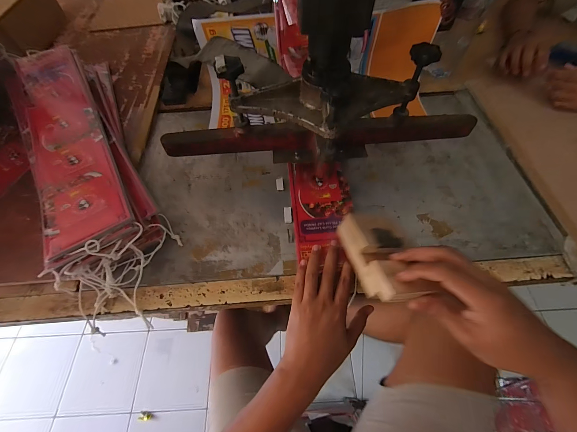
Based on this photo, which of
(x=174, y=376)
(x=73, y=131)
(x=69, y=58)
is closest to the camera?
(x=73, y=131)

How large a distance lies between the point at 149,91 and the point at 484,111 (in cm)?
77.0

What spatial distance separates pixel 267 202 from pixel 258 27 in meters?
0.361

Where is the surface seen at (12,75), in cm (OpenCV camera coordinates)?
(-59.8, -30.5, 55.7)

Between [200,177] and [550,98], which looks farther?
[550,98]

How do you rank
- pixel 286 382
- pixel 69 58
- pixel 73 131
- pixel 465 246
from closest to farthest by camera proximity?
pixel 286 382, pixel 465 246, pixel 73 131, pixel 69 58

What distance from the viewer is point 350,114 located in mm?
334

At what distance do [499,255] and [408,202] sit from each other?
0.155 m

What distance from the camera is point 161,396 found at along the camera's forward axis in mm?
1086

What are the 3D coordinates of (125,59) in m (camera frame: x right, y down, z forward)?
(-0.439, -0.424, 0.695)

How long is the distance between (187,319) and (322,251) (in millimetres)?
1065

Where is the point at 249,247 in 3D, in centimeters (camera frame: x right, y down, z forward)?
(-6.3, 5.1, 41.3)

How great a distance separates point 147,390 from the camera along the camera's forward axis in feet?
3.586

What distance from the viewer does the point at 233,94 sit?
0.343 metres

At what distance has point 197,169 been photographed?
1.647 ft

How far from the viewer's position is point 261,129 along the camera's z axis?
15.50 inches

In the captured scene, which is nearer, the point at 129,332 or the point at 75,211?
the point at 75,211

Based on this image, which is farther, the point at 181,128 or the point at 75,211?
the point at 181,128

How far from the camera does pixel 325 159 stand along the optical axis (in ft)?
1.174

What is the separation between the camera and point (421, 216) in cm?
43.4

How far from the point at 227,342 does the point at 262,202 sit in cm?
44.6

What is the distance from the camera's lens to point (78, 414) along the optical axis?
1.057 m

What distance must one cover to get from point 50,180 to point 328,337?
48.3 centimetres
